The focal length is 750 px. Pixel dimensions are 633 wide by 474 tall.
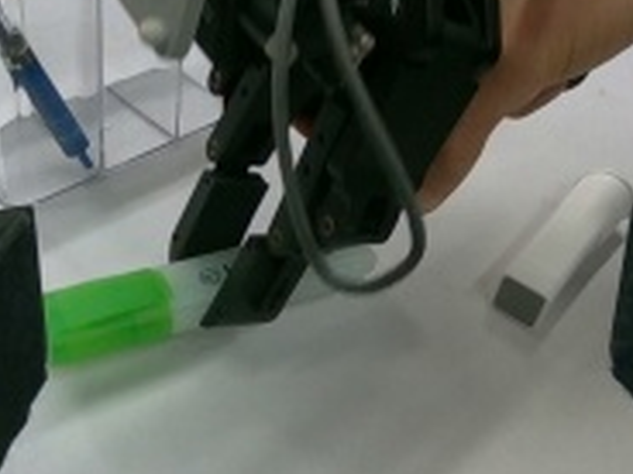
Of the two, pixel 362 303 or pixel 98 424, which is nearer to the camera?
pixel 98 424

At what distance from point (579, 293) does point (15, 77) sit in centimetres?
23.3

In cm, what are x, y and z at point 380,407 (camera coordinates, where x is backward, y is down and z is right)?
(-25.3, 5.6, 2.0)

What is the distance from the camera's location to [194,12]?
0.16 m

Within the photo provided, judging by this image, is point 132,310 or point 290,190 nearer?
point 290,190

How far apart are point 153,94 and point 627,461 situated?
0.733ft

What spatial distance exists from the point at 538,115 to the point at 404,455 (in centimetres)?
23.7

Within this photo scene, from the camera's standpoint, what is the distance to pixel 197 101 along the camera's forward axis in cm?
33.8

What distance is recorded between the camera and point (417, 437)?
0.25 meters

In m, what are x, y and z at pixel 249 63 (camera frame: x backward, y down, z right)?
(-0.225, -0.053, -0.021)

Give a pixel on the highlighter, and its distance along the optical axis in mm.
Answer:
(104, 310), 229 mm

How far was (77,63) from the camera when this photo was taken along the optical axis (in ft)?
0.89

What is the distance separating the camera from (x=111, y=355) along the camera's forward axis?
0.25 metres

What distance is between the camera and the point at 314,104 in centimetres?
22.5

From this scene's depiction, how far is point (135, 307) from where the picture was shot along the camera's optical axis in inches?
9.22

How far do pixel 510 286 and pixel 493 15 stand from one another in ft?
0.42

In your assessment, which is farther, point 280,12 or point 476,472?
point 476,472

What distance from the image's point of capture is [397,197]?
0.19m
